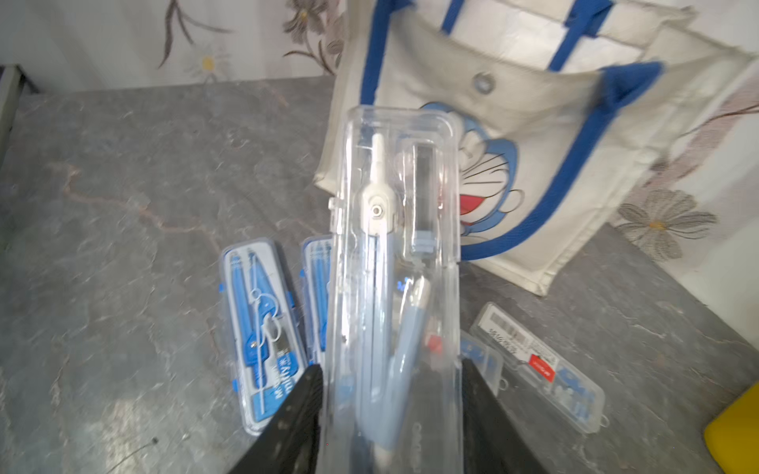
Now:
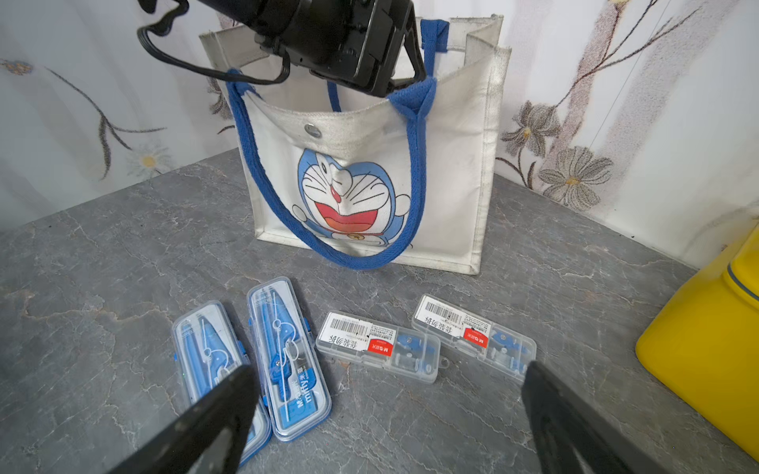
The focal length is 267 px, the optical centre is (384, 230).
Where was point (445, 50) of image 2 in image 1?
[594, 35]
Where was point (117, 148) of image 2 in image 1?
[180, 38]
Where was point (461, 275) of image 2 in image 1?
[525, 292]
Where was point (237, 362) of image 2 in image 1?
[286, 314]
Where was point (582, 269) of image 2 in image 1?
[653, 325]
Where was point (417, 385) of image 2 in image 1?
hidden
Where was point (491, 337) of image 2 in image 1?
[557, 372]
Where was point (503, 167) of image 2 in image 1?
hidden
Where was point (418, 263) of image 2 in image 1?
[483, 265]
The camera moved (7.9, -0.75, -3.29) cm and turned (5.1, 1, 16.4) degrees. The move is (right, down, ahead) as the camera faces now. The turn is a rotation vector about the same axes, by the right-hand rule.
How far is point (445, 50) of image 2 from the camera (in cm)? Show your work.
In image 1: (594, 35)
Lens distortion: small, but non-square pixels can throw off triangulation
Depth by eye: about 31.4 cm
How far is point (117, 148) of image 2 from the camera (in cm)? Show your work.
In image 1: (180, 38)
Lens distortion: small, but non-square pixels can throw off triangulation
Depth by eye: about 48.5 cm
